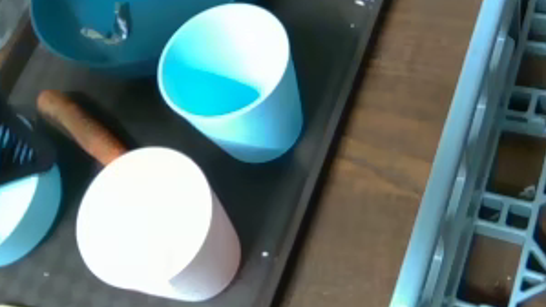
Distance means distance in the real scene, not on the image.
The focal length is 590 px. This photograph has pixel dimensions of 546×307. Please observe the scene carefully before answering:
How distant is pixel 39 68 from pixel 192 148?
17.7 cm

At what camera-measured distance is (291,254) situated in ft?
1.186

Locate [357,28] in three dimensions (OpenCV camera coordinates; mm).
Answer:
(56, -86, 415)

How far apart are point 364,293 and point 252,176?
0.334 feet

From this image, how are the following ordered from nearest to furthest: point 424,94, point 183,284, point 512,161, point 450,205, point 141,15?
1. point 450,205
2. point 183,284
3. point 512,161
4. point 424,94
5. point 141,15

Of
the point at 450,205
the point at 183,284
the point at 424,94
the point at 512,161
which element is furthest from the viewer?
the point at 424,94

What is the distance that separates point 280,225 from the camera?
0.369 metres

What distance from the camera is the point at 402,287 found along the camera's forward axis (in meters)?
0.240

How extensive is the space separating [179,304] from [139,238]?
7.7 centimetres

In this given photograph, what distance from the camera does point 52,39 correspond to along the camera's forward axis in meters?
0.438

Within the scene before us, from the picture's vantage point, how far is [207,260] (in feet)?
1.008

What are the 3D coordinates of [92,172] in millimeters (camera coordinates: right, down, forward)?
(-133, 14, 424)

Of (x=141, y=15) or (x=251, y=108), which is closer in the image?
(x=251, y=108)

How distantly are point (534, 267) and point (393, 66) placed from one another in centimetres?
15.1

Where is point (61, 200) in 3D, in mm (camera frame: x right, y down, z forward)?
(-156, 34, 421)

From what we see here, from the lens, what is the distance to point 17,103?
18.77 inches

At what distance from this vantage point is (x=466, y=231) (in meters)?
0.313

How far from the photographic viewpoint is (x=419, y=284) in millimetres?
241

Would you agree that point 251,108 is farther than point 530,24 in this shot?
No

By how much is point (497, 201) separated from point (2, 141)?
0.841 ft

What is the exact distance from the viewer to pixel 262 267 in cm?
36.1

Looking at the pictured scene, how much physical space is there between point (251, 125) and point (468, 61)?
0.379 ft

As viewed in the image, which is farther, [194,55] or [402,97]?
[402,97]
